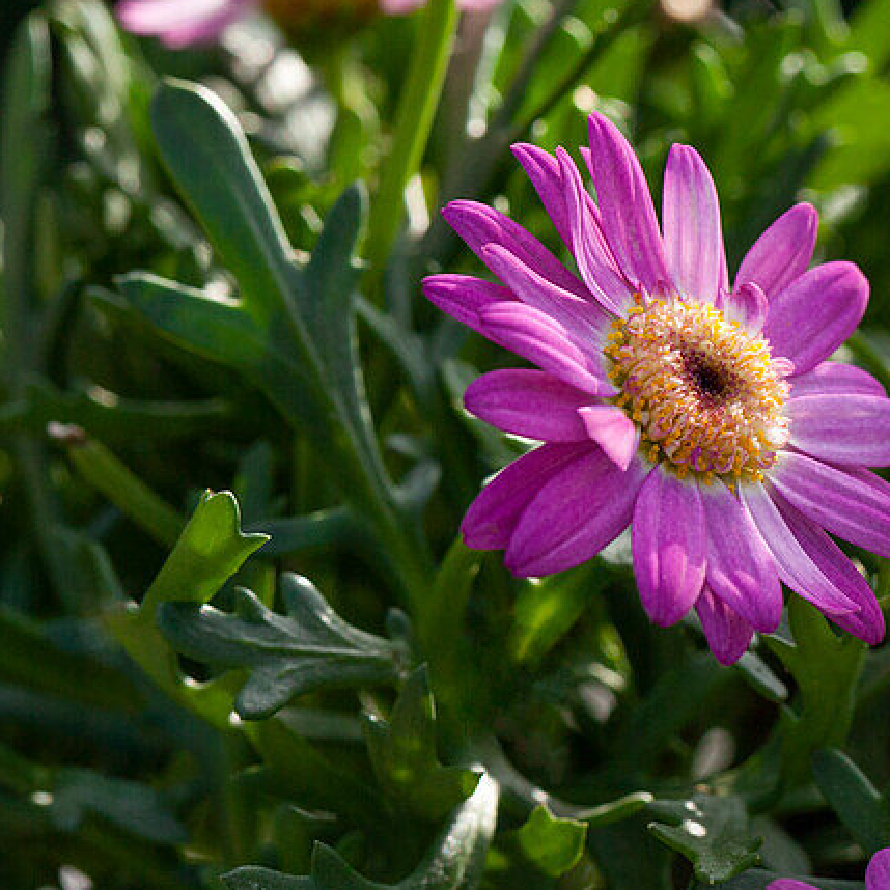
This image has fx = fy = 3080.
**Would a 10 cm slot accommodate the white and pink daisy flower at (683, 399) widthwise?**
Yes.

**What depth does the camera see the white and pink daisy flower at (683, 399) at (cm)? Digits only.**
24.8

